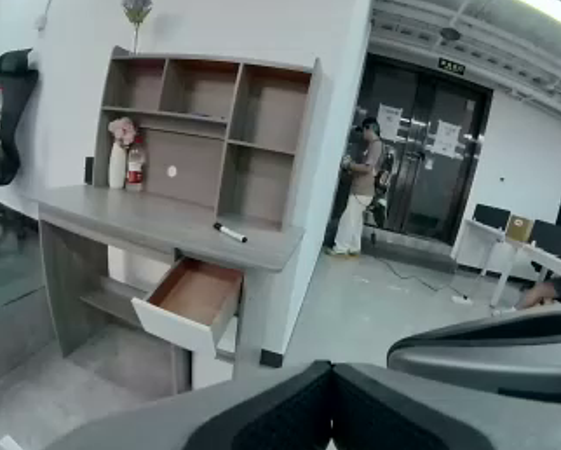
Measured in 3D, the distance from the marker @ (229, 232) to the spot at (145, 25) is 1118 millimeters.
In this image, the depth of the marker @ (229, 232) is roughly 788 millimeters.
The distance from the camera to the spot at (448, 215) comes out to 3448 millimeters.
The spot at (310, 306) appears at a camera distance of 1865 millimeters.
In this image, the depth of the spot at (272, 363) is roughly 1208 millimeters.
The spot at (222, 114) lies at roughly 1042 millimeters from the camera.
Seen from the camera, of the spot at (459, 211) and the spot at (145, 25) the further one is the spot at (459, 211).
